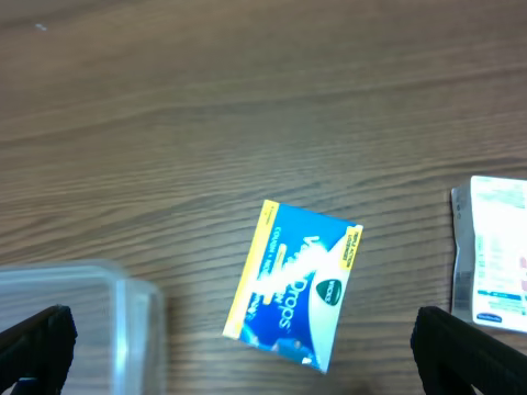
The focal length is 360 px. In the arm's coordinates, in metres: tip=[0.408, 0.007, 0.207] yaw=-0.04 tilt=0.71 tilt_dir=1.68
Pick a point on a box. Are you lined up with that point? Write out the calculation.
Box: pixel (287, 305)
Where the gripper would land if lowered vertically: (270, 306)
Error right in the image ≈ 0.013 m
Error up in the image ≈ 0.001 m
Image right, in the arm's axes = (cos(yaw), sin(yaw)) = (cos(-0.04), sin(-0.04)) = (0.999, -0.040)
Image up, in the arm's axes = (-sin(yaw), cos(yaw)) = (0.040, 0.999)
Move = error right · image right + error up · image up = 0.013 · (0.999, -0.040) + 0.001 · (0.040, 0.999) = (0.013, 0.000) m
Target = tip + move = (0.408, 0.007) + (0.013, 0.000) = (0.421, 0.007) m
Distance to move = √(0.013² + 0.000²) = 0.013 m
Lined up (within 0.02 m)? 0.013 < 0.02, so yes
